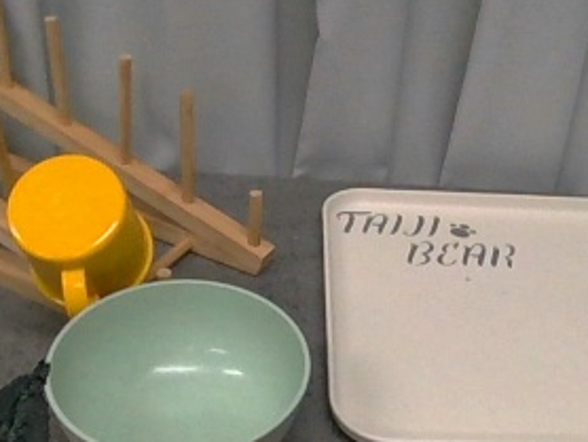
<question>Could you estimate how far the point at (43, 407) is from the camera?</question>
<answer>9.8 cm</answer>
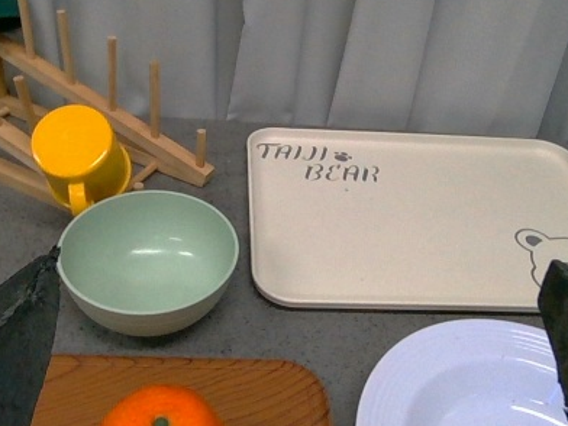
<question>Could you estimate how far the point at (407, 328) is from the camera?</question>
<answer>48.1 cm</answer>
